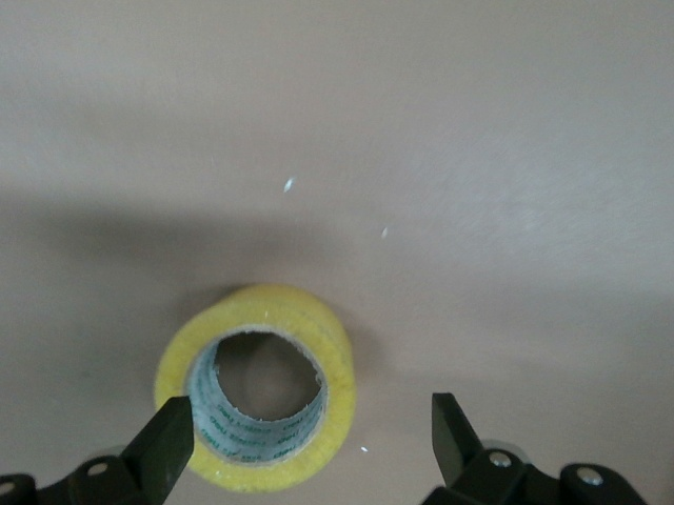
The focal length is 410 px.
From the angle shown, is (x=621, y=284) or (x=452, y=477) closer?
(x=452, y=477)

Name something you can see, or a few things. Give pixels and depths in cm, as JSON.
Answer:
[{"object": "tape", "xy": [257, 389], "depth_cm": 26.2}]

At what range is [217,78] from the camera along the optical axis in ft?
0.798

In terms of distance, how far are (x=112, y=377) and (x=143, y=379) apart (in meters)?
0.021

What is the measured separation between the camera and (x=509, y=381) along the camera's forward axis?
25.9cm

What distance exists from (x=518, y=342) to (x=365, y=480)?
5.27 inches

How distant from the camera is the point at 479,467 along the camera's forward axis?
0.334 ft

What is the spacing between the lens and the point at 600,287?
25.3cm

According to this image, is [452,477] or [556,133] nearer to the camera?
[452,477]

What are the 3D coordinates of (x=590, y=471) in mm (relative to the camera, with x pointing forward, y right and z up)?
(95, 59, -52)

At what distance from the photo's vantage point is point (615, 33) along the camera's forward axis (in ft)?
0.781

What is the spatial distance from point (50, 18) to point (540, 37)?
11.48 inches

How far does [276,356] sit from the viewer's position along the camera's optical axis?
0.261 metres

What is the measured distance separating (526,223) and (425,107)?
9.4 cm

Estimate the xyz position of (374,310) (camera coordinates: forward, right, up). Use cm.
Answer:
(25.6, 2.2, -3.6)

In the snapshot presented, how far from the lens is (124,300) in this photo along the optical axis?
0.257 metres

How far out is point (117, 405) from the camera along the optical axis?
263mm
